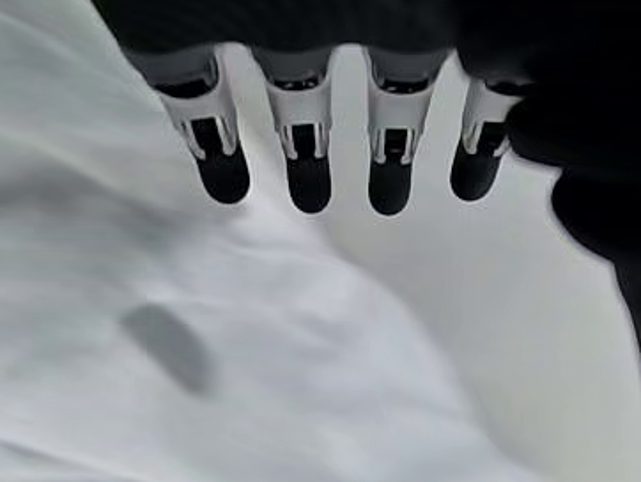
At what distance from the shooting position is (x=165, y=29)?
0.274 feet

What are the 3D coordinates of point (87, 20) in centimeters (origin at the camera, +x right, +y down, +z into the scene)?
(-9.8, -9.2, 27.1)

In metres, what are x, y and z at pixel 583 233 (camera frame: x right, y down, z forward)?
(0.029, -0.001, 0.060)

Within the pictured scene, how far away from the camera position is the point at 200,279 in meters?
0.234

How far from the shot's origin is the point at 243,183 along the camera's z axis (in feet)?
0.601

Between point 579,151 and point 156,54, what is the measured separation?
2.48 inches

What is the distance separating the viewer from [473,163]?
0.171m

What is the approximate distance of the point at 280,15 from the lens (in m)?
0.074

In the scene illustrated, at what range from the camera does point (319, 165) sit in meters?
0.190

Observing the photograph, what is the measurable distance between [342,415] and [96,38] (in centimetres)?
19.9

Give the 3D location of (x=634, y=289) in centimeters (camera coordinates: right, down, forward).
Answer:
(3.6, 0.5, 5.9)

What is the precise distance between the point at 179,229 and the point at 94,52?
87 millimetres

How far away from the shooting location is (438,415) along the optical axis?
32.7 cm

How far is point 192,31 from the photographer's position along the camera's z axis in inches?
3.22

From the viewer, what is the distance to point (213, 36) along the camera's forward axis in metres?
0.082

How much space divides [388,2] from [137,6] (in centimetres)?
3.5
